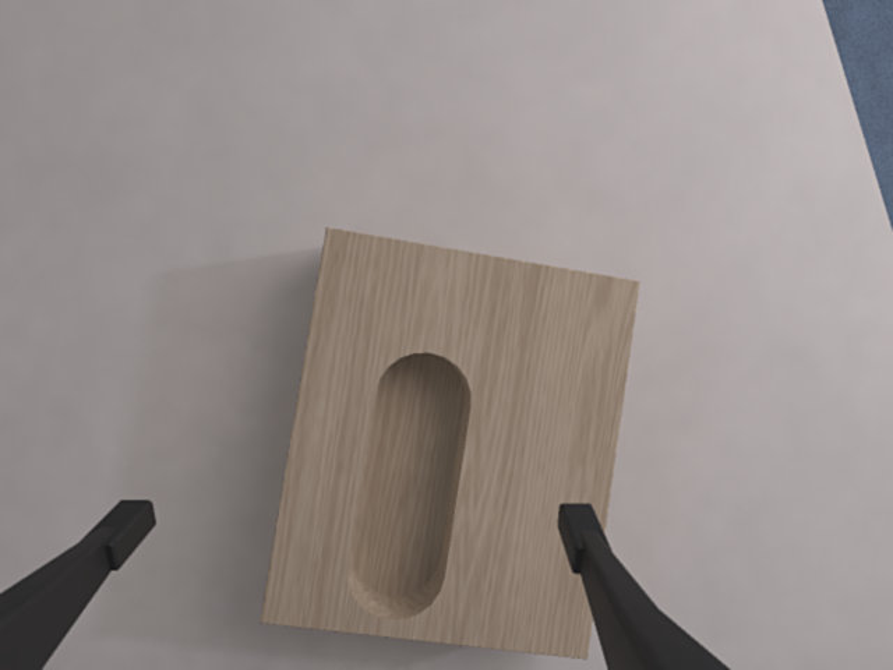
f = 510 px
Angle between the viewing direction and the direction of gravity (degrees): 5
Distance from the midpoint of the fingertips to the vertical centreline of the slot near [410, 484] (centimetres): 2.5
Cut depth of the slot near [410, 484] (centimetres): 2.3
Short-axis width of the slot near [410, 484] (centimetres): 4.4
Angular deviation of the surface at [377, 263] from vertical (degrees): 90
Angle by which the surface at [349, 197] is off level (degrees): 0
